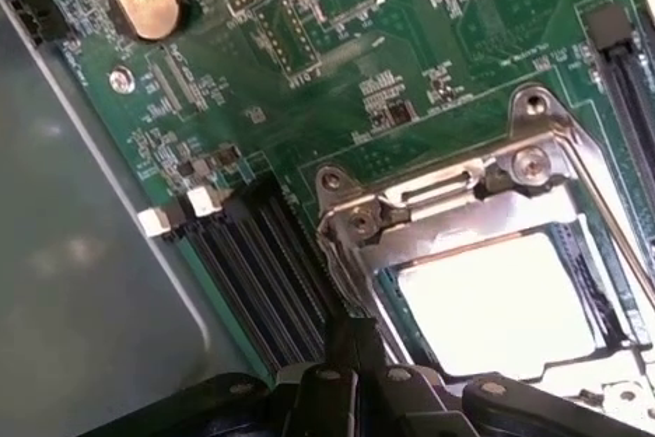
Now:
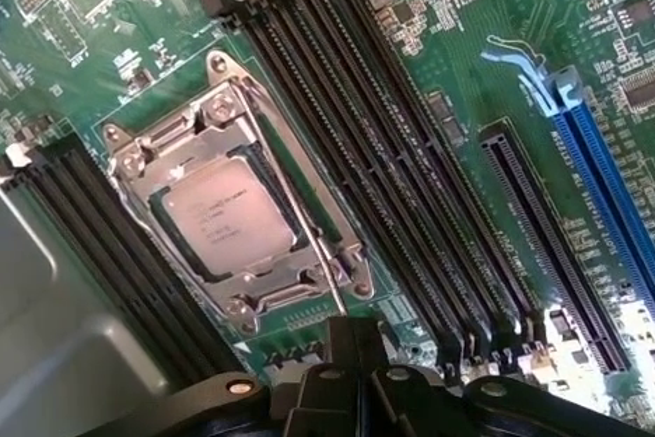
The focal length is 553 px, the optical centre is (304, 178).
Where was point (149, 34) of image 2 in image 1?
[427, 54]
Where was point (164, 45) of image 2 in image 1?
[448, 72]
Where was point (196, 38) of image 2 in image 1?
[505, 67]
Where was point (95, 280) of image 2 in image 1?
[247, 351]
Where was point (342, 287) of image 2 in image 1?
hidden
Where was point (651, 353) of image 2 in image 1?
out of view
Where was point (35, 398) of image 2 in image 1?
out of view
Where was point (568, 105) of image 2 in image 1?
out of view
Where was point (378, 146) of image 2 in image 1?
out of view
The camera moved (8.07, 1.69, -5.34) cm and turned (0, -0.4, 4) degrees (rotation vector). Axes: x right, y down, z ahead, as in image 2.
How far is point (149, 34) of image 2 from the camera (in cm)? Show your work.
In image 1: (427, 54)
Lens distortion: small
Without the rotation = (427, 54) rotated by (0, 0.4, -4) degrees = (422, 45)
Disparity in x = 422 - 149 = 273 px
Pixels from centre = 422 - 304 = 118 px
Depth = (focal length · move right - pixels from centre · move ahead) / disparity = (553 · 8.07 - 118 · (-5.34)) / 273 = (4462.71 - (-630.12)) / 273 = 5092.83 / 273 = 18.7 cm
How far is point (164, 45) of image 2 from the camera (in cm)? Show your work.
In image 1: (448, 72)
Lens distortion: small
Without the rotation = (448, 72) rotated by (0, 0.4, -4) degrees = (444, 62)
Disparity in x = 444 - 164 = 280 px
Pixels from centre = 444 - 304 = 140 px
Depth = (focal length · move right - pixels from centre · move ahead) / disparity = (553 · 8.07 - 140 · (-5.34)) / 280 = (4462.71 - (-747.6)) / 280 = 5210.31 / 280 = 18.6 cm
